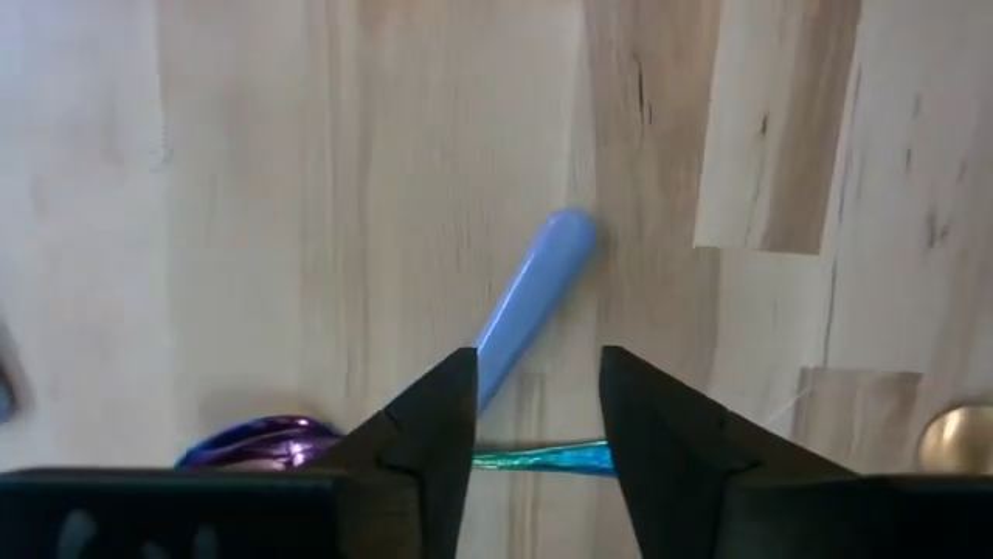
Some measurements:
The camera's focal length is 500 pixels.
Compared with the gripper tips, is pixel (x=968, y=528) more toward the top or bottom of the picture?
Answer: Pixel (x=968, y=528) is nearer the bottom of the picture than the gripper tips.
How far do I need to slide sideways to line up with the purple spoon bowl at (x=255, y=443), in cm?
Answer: For the purple spoon bowl at (x=255, y=443): 9.6 centimeters left.
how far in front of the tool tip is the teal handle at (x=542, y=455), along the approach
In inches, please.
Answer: Estimated 2.1 inches.
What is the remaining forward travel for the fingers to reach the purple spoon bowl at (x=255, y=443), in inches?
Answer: 1.9 inches more.
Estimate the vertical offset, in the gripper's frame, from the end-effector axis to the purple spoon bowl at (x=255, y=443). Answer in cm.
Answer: The gripper's vertical error to the purple spoon bowl at (x=255, y=443), expressed in its own frame, is 5.6 centimeters down.
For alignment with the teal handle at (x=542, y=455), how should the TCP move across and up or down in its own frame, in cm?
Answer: Aligning the claw with the teal handle at (x=542, y=455) in the gripper frame takes 0.5 centimeters right and 6.5 centimeters down.
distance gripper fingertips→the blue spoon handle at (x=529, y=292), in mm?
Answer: Something like 64 millimeters.
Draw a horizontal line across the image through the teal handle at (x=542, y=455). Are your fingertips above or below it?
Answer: In the image, the fingertips are above the teal handle at (x=542, y=455).
